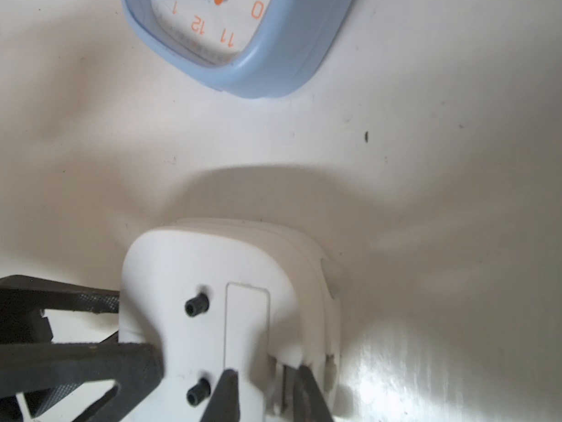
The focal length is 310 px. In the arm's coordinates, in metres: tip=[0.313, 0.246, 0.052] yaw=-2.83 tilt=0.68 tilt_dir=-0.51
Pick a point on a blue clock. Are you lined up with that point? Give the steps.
Blue clock: at (255, 36)
Where the gripper would land if lowered straight down: (268, 379)
Offset right in the picture ~ -0.003 m
Offset up in the picture ~ 0.103 m
Picture right, in the arm's axes = (cos(yaw), sin(yaw)) = (cos(-2.83), sin(-2.83)) = (-0.952, -0.307)
Picture up, in the arm's axes = (-sin(yaw), cos(yaw)) = (0.307, -0.952)
Move = offset right * picture right + offset up * picture up = -0.003 * (-0.952, -0.307) + 0.103 * (0.307, -0.952) = (0.034, -0.097) m
Target = tip + move = (0.313, 0.246) + (0.034, -0.097) = (0.347, 0.149) m
Length of the move = sqrt(0.034**2 + (-0.097)**2) = 0.103 m
Lined up (within 0.02 m)? 0.103 >= 0.02, so no
